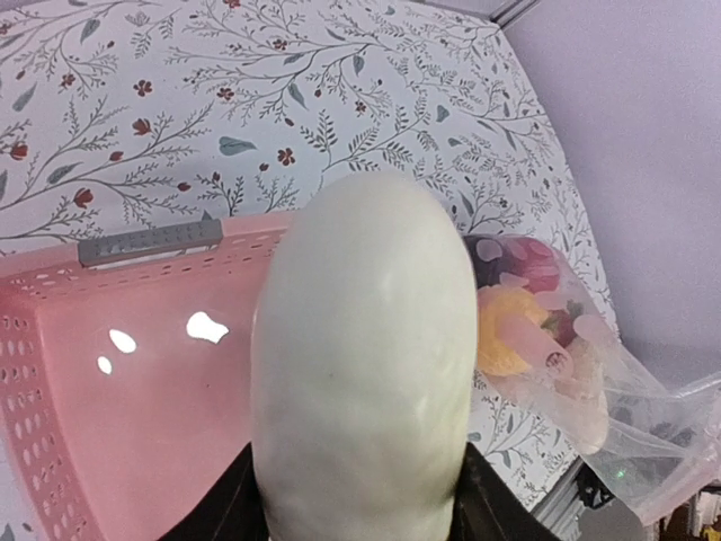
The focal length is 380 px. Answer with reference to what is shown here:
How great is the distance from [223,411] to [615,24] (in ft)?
2.479

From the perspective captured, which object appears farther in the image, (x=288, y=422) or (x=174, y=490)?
(x=174, y=490)

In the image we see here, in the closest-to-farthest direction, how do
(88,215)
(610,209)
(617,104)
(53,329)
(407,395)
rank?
1. (407,395)
2. (53,329)
3. (88,215)
4. (617,104)
5. (610,209)

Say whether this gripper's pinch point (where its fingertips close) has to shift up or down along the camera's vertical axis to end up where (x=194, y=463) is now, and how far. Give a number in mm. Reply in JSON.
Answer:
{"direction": "down", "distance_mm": 89}

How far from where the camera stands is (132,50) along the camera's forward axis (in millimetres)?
265

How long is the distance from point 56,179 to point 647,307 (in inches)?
33.43

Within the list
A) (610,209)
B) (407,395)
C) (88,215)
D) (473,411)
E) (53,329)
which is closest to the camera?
(407,395)

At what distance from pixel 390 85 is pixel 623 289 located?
0.563 meters

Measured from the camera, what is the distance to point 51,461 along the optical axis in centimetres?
16.0

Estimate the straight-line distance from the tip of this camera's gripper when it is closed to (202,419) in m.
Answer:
0.194

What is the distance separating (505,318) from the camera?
10.52 inches

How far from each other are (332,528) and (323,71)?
38.7 centimetres

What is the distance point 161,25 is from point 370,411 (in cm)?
38.2

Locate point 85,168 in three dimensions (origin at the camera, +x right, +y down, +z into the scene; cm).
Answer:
(-20.6, -7.4, 23.5)

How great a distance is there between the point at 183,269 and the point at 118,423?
0.386 ft

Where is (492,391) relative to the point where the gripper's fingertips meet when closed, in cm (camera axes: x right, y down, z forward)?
(14.6, 8.4, 28.9)

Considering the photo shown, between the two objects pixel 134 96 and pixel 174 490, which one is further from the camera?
pixel 134 96

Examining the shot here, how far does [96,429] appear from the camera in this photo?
0.204m

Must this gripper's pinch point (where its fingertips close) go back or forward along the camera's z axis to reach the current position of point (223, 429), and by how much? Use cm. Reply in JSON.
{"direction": "forward", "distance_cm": 15.5}

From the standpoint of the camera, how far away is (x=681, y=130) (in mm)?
433

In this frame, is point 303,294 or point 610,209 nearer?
point 303,294

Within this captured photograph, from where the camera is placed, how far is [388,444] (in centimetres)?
6.8

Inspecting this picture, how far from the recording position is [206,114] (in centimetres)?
29.1

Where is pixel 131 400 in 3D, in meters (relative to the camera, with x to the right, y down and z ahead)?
(-0.155, 0.092, 0.221)

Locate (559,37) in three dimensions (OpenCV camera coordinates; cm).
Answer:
(36.3, -41.0, 54.1)

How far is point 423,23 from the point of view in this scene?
1.519ft

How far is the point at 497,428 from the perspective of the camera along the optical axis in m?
0.376
